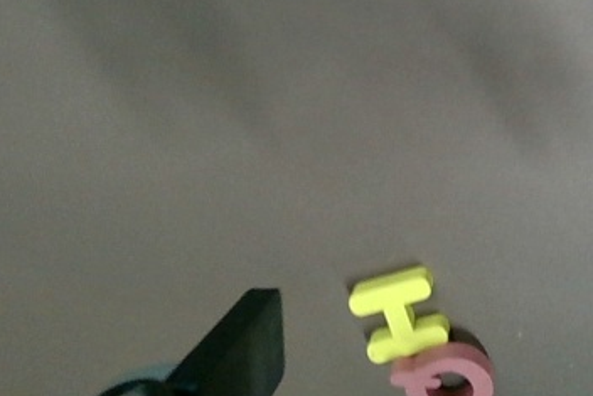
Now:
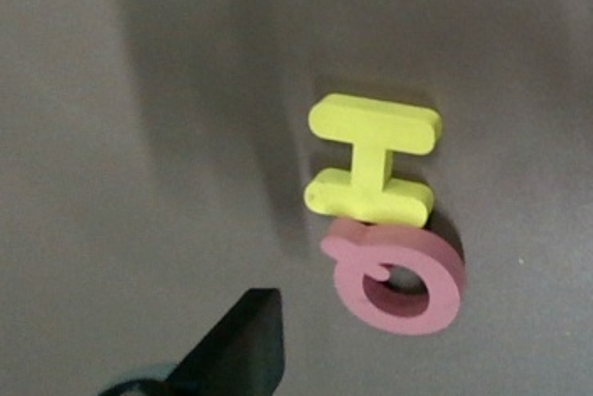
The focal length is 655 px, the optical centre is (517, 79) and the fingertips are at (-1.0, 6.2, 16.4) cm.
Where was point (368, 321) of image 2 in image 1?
out of view
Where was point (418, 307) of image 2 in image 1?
[468, 394]
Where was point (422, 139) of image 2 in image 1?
[422, 288]
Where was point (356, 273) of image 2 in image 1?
[420, 390]
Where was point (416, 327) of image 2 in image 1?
out of view
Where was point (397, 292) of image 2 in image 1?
[451, 390]
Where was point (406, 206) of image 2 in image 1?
[432, 333]
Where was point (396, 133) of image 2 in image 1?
[406, 292]
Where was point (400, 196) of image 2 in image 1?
[425, 329]
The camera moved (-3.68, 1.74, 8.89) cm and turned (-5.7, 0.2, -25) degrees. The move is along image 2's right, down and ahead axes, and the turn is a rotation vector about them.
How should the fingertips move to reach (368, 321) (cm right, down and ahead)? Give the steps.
Match in image 1: out of view, so can't triangulate
Depth by eye ≈ 16.6 cm
Right of the camera = (x - centre x) * depth / focal length = (368 - 517) * 16.6 / 655 = -3.8 cm
Down from the camera = (y - centre y) * depth / focal length = (321 - 79) * 16.6 / 655 = 6.1 cm
From the fingertips = (right, down, depth) - fingertips = (-3.8, 6.1, 16.6) - (-1.0, 6.2, 16.4) = (-2.8, -0.1, 0.2) cm
Between the fingers? maybe
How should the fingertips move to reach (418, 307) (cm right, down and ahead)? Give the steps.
Match in image 1: (468, 394)
Lens distortion: small
Without the rotation = (468, 394) rotated by (5.7, -0.2, 25) degrees = (358, 271)
Parallax in x = 358 - 418 = -60 px
Pixels from centre = 358 - 517 = -159 px
Depth = (focal length * move right - pixels from centre * move ahead) / parallax = (655 * (-3.68) - (-159) * 8.89) / (-60) = (-2410.4 - (-1413.51)) / (-60) = -996.89 / (-60) = 16.6 cm
Right of the camera = (x - centre x) * depth / focal length = (418 - 517) * 16.6 / 655 = -2.5 cm
Down from the camera = (y - centre y) * depth / focal length = (307 - 79) * 16.6 / 655 = 5.8 cm
From the fingertips = (right, down, depth) - fingertips = (-2.5, 5.8, 16.6) - (-1.0, 6.2, 16.4) = (-1.5, -0.4, 0.2) cm
Between the fingers? yes
